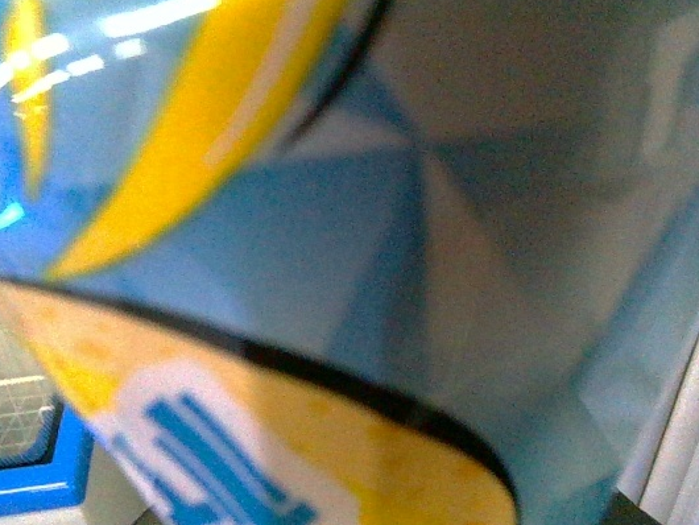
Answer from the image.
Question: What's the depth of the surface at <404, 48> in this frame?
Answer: 6.8 centimeters

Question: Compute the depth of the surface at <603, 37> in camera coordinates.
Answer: 7.5 centimeters

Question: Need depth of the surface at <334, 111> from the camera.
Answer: 7.0 centimeters

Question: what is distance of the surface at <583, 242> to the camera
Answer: 8.9 centimeters

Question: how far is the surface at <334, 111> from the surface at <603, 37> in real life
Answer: 4.0 centimeters

